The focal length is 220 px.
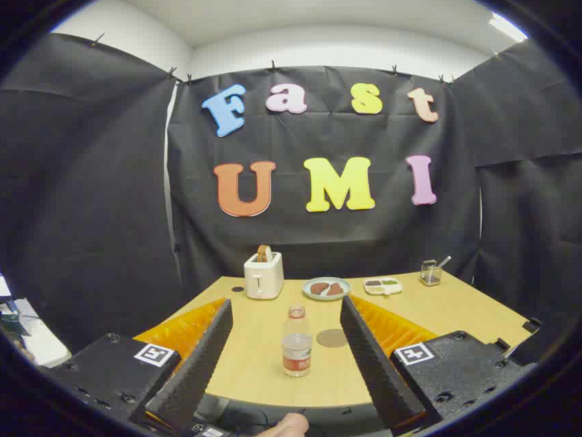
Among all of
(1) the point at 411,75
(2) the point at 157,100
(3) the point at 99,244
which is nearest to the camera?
(3) the point at 99,244

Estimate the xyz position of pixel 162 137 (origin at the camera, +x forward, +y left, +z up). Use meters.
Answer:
(1.034, 0.728, 0.530)

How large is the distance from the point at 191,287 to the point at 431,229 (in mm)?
1419

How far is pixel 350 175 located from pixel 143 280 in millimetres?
1222

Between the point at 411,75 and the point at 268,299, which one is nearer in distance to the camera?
the point at 268,299

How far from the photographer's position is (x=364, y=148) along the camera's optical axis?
1105mm

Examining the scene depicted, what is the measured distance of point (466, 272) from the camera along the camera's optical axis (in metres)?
1.041

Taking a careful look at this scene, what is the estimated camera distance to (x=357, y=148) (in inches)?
43.59

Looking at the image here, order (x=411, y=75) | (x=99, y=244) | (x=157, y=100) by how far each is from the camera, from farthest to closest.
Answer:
(x=411, y=75)
(x=157, y=100)
(x=99, y=244)

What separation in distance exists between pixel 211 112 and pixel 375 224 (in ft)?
3.884

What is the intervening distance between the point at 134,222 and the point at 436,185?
1605 millimetres

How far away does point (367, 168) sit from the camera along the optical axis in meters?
1.100

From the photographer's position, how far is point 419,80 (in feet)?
3.492

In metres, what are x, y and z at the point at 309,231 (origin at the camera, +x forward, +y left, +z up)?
(1.101, -0.090, -0.072)

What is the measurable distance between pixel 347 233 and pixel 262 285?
52.9 centimetres

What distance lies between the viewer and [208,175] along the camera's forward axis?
1.136 meters

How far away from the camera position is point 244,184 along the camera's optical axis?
44.23 inches

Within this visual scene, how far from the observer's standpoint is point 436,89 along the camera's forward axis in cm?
104.8

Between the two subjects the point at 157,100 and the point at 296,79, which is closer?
the point at 157,100

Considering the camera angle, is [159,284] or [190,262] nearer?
[159,284]

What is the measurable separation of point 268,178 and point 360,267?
709 millimetres

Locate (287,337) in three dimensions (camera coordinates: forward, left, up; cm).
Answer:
(35.4, 0.4, -25.1)

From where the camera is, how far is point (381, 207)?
1085 mm
